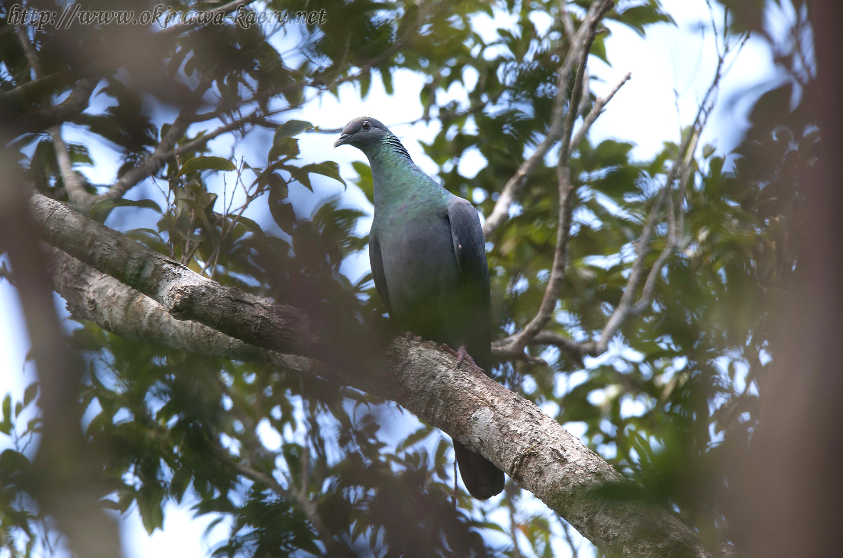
Camera distance of the dark pigeon perched near 428,265?

69.3 centimeters

How long is the dark pigeon perched near 428,265, measured along its longest visible side?

37.0 centimeters

What gripper opening do I need for the dark pigeon perched near 428,265?

10.8 centimeters

